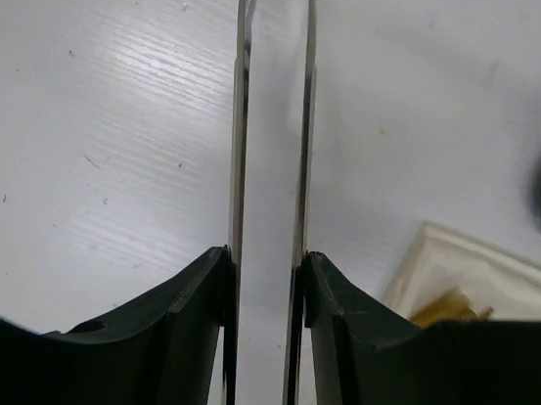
Estimate the distance between the camera and the spot at (x=413, y=319). Reply in plain English.
Answer:
Close to 23.9 cm.
Depth ordering question: the spot at (x=381, y=33) in front of the spot at (x=373, y=293) relative to the camera?
Answer:
yes
Please report the distance between the lens and the spot at (x=237, y=370). Reply in plain English.
Answer:
It's roughly 25.8 cm from the lens.
